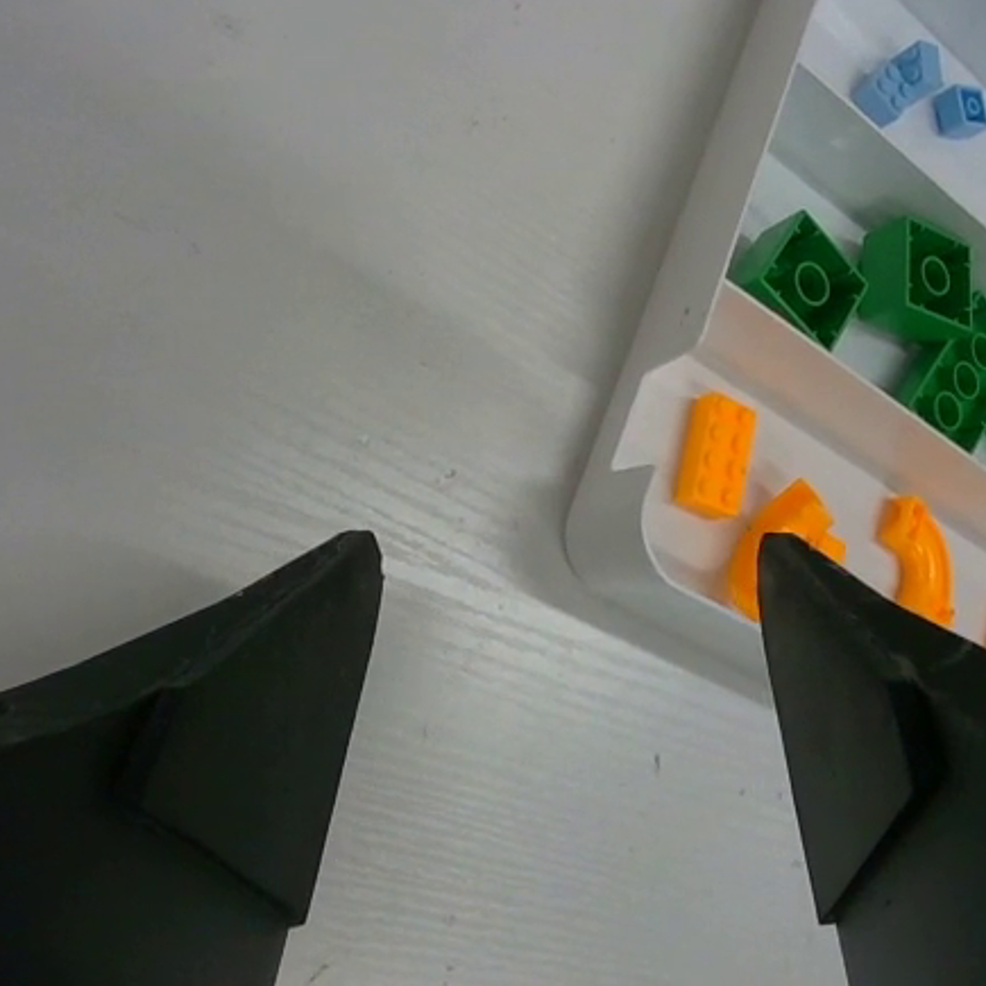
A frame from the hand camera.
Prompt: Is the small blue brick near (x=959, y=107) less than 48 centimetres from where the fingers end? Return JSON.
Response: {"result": true}

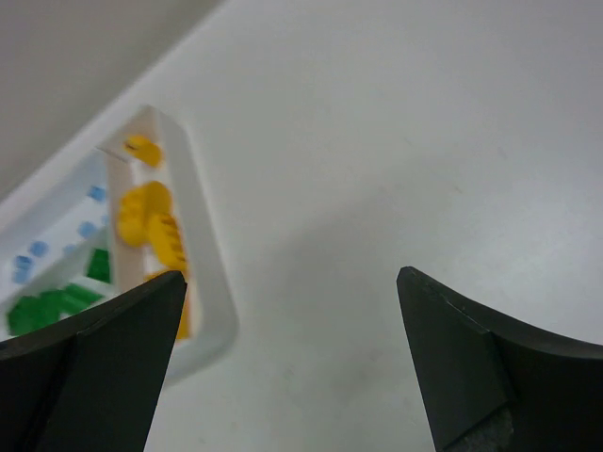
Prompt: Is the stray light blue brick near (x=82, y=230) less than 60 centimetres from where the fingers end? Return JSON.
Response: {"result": true}

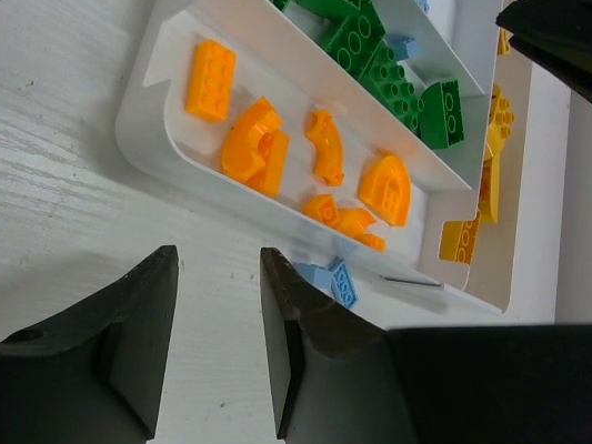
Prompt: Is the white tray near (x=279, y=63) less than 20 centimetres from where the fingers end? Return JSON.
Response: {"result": true}

